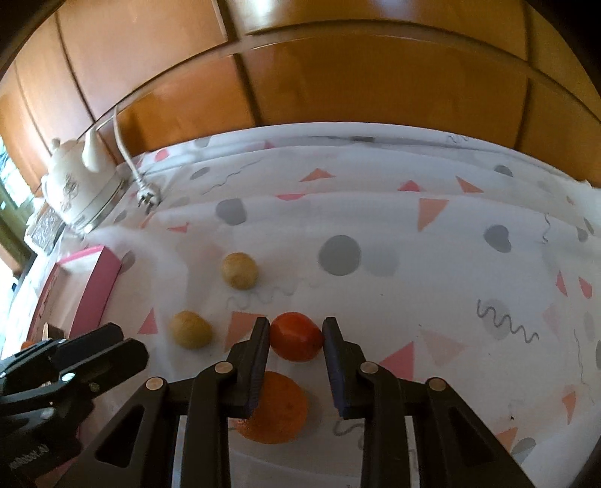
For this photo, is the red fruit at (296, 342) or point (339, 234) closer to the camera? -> the red fruit at (296, 342)
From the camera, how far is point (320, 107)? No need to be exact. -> about 25 cm
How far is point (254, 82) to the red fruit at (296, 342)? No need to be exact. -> about 31 cm
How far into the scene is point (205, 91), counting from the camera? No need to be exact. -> about 25 cm
